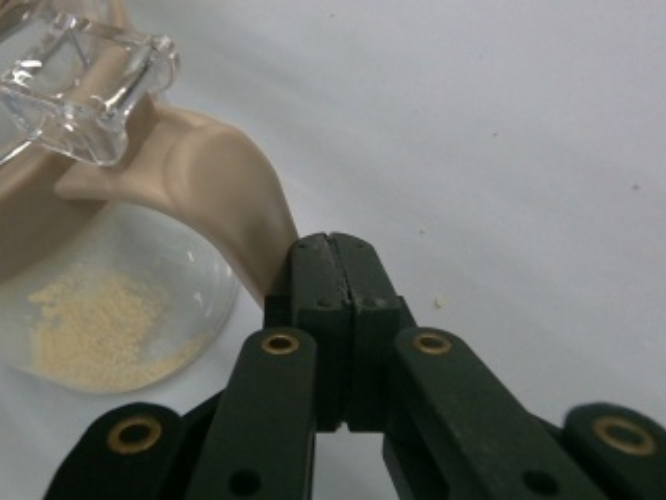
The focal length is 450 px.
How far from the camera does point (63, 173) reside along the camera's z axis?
6.6 cm

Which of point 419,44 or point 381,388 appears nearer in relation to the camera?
point 381,388

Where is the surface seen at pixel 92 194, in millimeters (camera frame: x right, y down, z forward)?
(-38, -9, 68)

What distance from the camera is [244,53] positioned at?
210 millimetres

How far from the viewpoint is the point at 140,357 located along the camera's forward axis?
0.454 ft

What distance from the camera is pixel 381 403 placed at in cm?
7.5

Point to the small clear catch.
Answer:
(86, 88)

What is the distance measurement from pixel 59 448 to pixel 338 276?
112 mm

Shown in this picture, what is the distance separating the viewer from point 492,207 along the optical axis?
156 mm

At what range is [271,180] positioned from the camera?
71 mm

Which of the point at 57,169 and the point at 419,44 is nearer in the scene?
the point at 57,169

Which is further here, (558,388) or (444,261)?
(444,261)

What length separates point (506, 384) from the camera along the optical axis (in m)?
0.128

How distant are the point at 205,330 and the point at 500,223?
0.103 meters

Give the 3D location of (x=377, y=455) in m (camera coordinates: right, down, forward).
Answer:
(0.012, 0.055, 0.123)

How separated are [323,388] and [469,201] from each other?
0.345 ft

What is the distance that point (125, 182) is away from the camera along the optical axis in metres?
0.066
